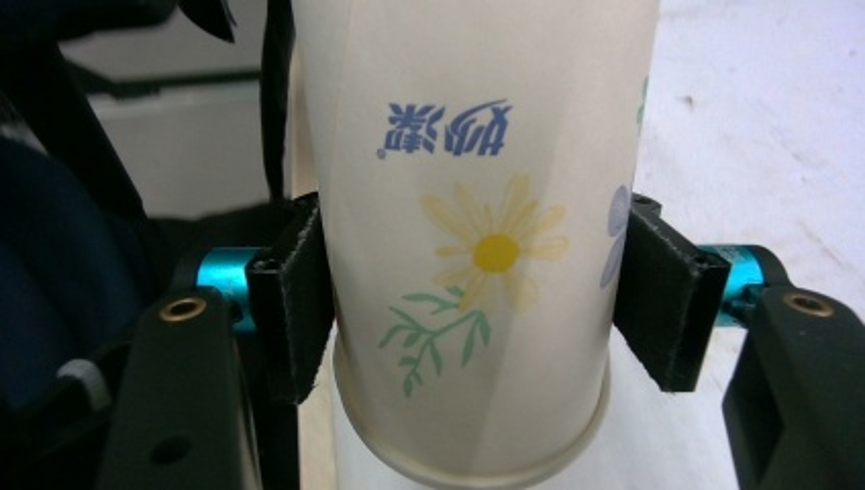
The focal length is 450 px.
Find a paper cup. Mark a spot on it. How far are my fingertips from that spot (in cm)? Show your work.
Where the fingertips would meet: pixel (467, 270), depth ≈ 11.2 cm
Paper cup: pixel (476, 96), depth ≈ 6.5 cm
Forward = object depth - fingertip depth = 6.5 - 11.2 = -4.7 cm
Right of the fingertips ≈ -0.2 cm
Down from the fingertips ≈ -2.8 cm
Straight-line distance = √(forward² + right² + down²) = √((-4.7)² + (-0.2)² + (-2.8)²) = 5.5 cm
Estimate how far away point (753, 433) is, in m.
0.069
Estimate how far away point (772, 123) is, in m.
0.292
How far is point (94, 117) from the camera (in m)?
0.417
